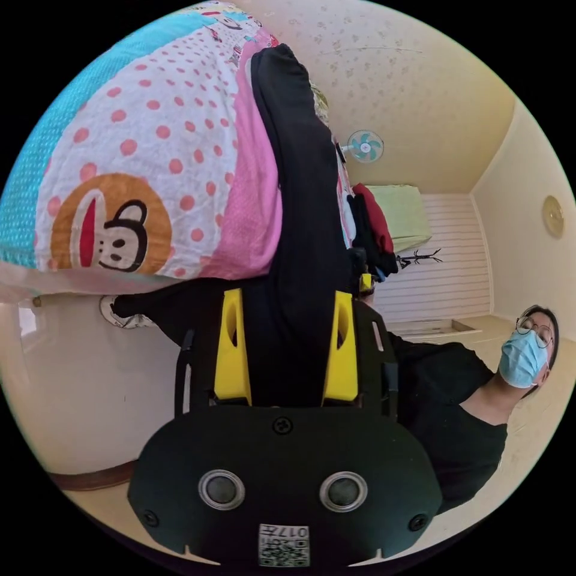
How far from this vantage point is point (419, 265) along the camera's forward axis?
7.449 ft

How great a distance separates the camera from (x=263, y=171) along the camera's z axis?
0.556 feet

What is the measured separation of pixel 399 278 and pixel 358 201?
2.182m

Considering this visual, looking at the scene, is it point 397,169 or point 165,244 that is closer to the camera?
point 165,244

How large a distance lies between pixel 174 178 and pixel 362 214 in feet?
2.938

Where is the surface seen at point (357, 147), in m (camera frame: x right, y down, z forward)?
(0.676, -1.488, 1.273)

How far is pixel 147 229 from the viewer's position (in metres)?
0.087

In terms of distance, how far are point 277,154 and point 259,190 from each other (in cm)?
9.0

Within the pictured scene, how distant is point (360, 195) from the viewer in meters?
0.793

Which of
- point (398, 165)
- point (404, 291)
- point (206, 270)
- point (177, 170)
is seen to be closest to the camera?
point (177, 170)

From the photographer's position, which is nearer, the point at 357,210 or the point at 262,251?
the point at 262,251

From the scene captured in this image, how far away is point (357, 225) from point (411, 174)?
7.250 feet

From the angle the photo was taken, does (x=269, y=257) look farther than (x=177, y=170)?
Yes

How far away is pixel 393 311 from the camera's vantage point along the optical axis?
2.531 meters

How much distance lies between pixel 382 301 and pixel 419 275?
2.541 feet

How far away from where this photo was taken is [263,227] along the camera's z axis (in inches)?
7.19

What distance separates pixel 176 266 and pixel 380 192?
2.924 m

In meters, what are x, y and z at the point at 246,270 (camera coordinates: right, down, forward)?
(-0.052, -0.027, 0.192)

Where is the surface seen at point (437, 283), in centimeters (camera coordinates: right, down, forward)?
(236.5, -16.2, 213.0)

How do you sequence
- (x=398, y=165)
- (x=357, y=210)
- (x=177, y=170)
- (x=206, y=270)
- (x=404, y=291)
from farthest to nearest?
1. (x=404, y=291)
2. (x=398, y=165)
3. (x=357, y=210)
4. (x=206, y=270)
5. (x=177, y=170)

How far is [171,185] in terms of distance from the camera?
0.279ft

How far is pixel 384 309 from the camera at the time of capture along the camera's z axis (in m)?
2.602

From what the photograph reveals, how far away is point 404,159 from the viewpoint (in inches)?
59.66
